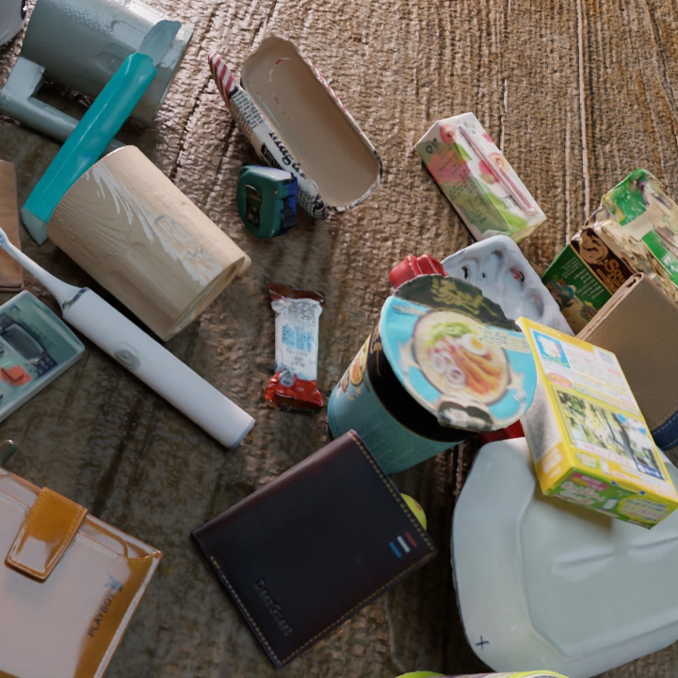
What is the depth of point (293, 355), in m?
0.601
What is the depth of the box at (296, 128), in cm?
68.0
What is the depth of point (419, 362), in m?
0.520
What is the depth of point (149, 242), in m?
0.546
